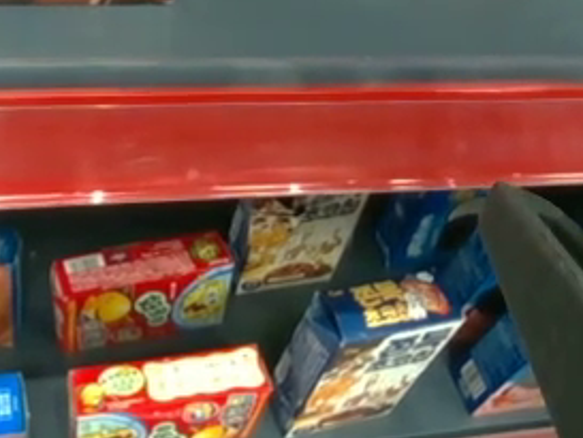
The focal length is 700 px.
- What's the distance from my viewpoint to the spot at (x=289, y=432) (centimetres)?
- 57.8 cm
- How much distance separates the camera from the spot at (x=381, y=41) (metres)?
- 0.267 m
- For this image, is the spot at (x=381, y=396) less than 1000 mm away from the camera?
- yep
